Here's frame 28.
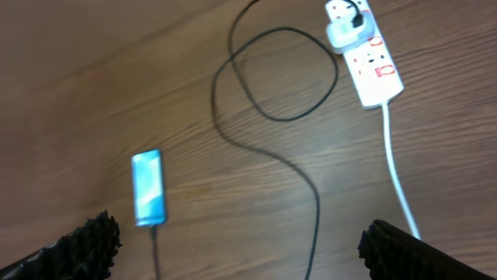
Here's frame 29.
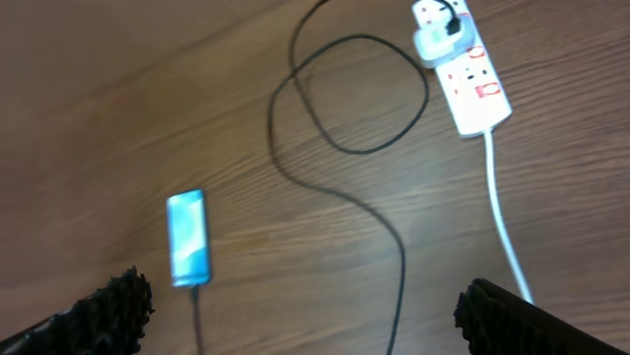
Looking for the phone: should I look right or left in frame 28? left
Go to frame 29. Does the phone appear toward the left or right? left
